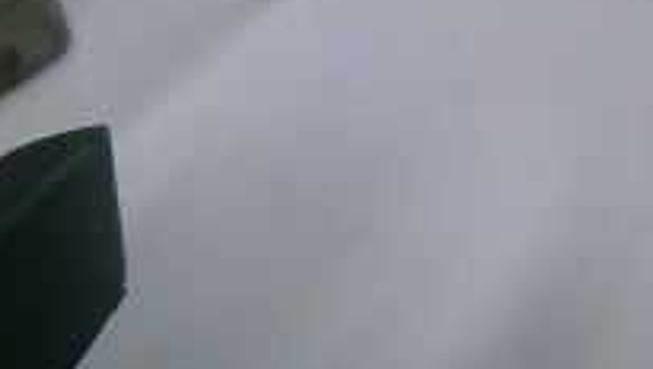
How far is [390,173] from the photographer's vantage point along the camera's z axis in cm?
17.2

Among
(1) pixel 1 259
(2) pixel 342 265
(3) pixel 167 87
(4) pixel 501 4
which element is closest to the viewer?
(1) pixel 1 259

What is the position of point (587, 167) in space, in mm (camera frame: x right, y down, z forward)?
(68, -4, 174)

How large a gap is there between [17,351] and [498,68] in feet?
0.50

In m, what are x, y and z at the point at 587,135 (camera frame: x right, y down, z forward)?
(0.070, -0.013, 0.180)

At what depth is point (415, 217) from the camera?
0.17 m

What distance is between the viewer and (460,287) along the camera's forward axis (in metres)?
0.15

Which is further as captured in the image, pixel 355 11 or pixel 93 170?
pixel 355 11

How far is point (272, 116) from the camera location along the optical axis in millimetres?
181

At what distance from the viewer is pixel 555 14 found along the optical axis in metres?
0.21

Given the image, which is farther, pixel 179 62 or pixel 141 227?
pixel 179 62

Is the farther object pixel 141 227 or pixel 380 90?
pixel 380 90

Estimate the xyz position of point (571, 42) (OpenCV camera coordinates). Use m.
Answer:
(0.074, -0.043, 0.199)

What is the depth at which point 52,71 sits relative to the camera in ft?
0.62

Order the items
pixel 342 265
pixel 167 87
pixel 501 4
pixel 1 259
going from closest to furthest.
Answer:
pixel 1 259, pixel 342 265, pixel 167 87, pixel 501 4

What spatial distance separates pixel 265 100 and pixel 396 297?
64 mm

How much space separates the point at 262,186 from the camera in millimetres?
169

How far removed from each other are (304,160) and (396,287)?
0.04 meters

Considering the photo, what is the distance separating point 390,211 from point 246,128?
43 mm

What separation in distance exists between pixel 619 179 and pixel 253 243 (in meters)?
0.09

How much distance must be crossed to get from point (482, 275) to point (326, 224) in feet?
0.12

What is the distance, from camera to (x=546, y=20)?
20.5cm

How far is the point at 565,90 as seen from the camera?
18.9 centimetres
